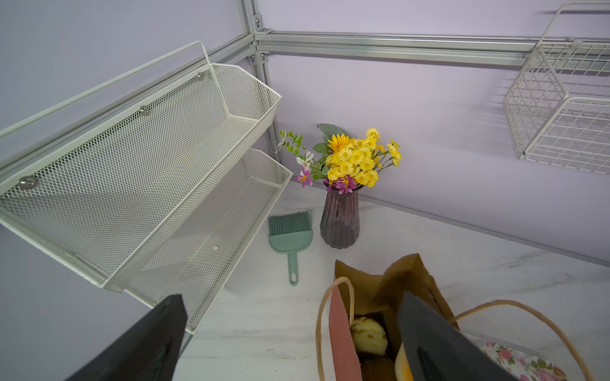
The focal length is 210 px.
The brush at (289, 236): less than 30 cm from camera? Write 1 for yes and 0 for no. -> 0
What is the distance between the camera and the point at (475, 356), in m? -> 0.065 m, roughly.
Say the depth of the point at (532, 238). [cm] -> About 54.5 cm from the camera.
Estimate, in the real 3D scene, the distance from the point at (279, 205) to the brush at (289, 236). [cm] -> 11.2 cm
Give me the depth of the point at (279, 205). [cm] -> About 67.0 cm.
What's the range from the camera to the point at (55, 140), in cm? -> About 23.0 cm from the camera.
